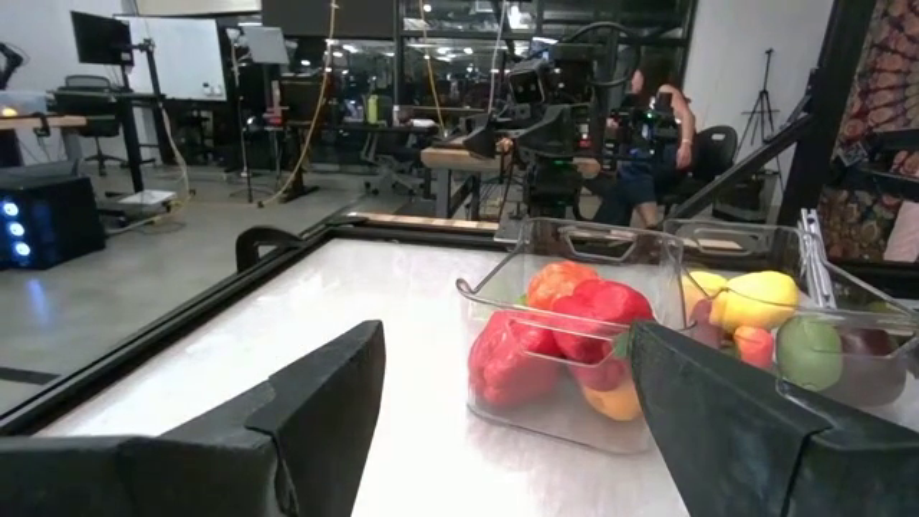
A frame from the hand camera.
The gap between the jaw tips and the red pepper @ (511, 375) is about 9 inches.
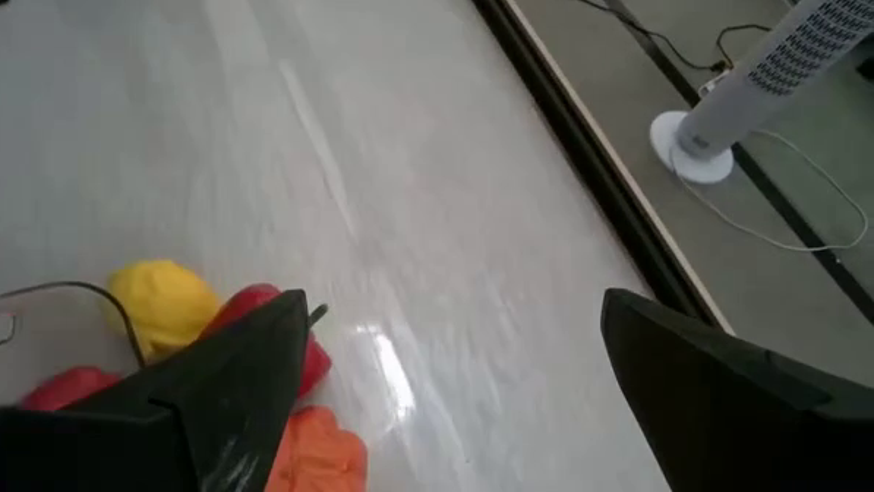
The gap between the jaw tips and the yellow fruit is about 9 inches.
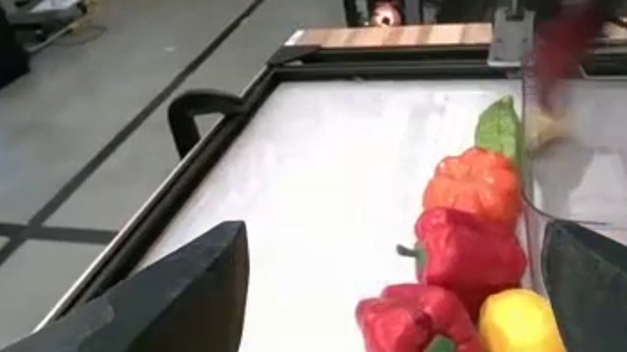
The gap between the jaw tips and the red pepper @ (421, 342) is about 10 inches.
